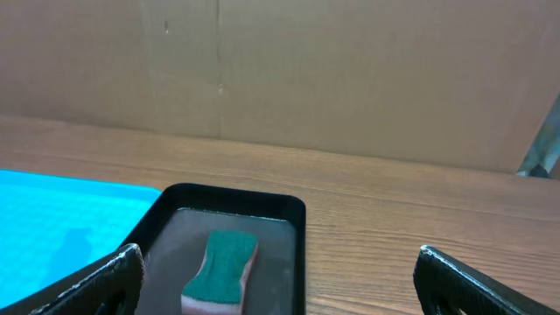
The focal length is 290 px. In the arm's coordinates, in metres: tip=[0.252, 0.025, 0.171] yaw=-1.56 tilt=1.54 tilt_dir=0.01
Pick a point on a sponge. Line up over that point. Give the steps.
Sponge: pixel (213, 296)
Going straight down, the gripper lands: below the picture
Error right in the picture: about -0.046 m
Error up in the picture: about 0.103 m
Picture right, in the arm's axes = (cos(yaw), sin(yaw)) = (cos(-1.56), sin(-1.56)) = (0.011, -1.000)
Picture up, in the arm's axes = (-sin(yaw), cos(yaw)) = (1.000, 0.011)
Move = error right * picture right + error up * picture up = -0.046 * (0.011, -1.000) + 0.103 * (1.000, 0.011) = (0.102, 0.047) m
Target = tip + move = (0.252, 0.025) + (0.102, 0.047) = (0.354, 0.072) m
Distance to move = sqrt(0.102^2 + 0.047^2) = 0.112 m
Lined up before the move (within 0.02 m)? 0.112 >= 0.02, so no
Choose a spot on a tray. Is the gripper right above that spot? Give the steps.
Tray: pixel (195, 209)
Going straight down, the gripper lands: below the picture
Error right in the picture: about -0.102 m
Error up in the picture: about 0.255 m
Picture right, in the arm's axes = (cos(yaw), sin(yaw)) = (cos(-1.56), sin(-1.56)) = (0.011, -1.000)
Picture up, in the arm's axes = (-sin(yaw), cos(yaw)) = (1.000, 0.011)
Move = error right * picture right + error up * picture up = -0.102 * (0.011, -1.000) + 0.255 * (1.000, 0.011) = (0.254, 0.105) m
Target = tip + move = (0.252, 0.025) + (0.254, 0.105) = (0.506, 0.130) m
Distance to move = sqrt(0.254^2 + 0.105^2) = 0.275 m
Lined up (within 0.02 m)? 0.275 >= 0.02, so no
